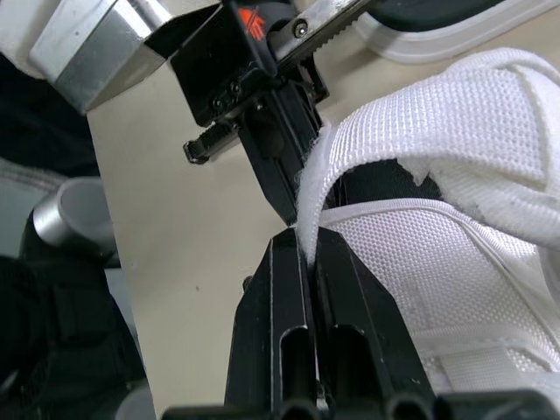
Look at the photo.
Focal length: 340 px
Quick one: depth of the white strap at (420, 122) in inches? Leave out the unit. (Use "missing" if it's out of view.)
3.0
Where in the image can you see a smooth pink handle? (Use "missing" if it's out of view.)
missing
